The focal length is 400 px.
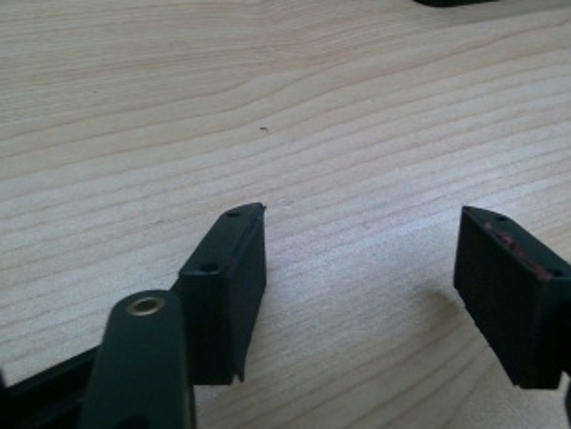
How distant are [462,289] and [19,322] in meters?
0.11

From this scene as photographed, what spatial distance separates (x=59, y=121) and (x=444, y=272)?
13.3 centimetres

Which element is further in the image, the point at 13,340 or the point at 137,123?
the point at 137,123

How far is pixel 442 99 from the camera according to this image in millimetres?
147

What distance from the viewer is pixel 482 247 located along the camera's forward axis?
80 mm

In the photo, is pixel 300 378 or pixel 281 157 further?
pixel 281 157

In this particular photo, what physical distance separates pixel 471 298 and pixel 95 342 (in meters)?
0.09

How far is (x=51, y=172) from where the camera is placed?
5.06 inches

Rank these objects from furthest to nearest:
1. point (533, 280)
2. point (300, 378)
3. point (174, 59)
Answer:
point (174, 59)
point (300, 378)
point (533, 280)

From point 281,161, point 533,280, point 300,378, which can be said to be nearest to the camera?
point 533,280

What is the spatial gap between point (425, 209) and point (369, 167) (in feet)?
0.08

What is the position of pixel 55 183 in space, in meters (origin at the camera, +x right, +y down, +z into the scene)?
(-0.069, -0.009, 0.126)

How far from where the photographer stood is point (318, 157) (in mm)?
132

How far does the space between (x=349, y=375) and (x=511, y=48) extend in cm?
15.5

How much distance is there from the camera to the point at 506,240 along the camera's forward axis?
7.4 centimetres

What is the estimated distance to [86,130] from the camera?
13.7cm

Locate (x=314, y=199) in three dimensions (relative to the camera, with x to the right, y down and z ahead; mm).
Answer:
(9, -5, 124)

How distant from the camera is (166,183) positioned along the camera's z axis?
12.7cm

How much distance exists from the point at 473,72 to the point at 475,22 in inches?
1.40

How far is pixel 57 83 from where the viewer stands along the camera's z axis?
5.86 inches

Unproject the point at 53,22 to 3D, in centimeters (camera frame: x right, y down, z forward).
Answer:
(-9.2, -7.7, 16.7)

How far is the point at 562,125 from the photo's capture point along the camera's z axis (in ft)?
0.46

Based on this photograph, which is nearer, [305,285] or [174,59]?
[305,285]
